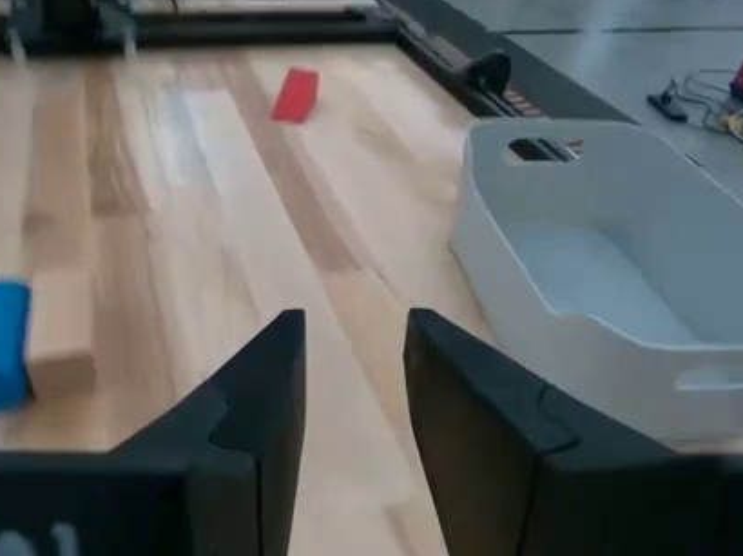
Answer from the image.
The physical width of the tan block comes out to 3 centimeters.
The longest side of the tan block is approximately 6 centimeters.
